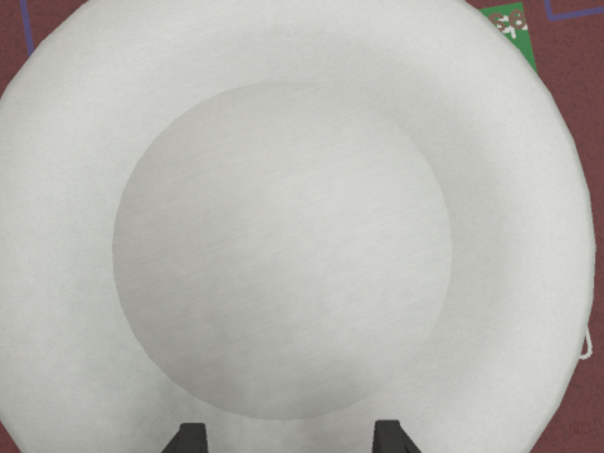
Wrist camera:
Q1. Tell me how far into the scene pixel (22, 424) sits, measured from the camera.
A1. 213 mm

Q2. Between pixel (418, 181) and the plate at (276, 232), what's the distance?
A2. 63 mm

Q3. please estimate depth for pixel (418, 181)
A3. 237 mm

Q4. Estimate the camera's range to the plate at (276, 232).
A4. 235 mm

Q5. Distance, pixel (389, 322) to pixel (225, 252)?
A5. 73 mm

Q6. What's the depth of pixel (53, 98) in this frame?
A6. 225 mm

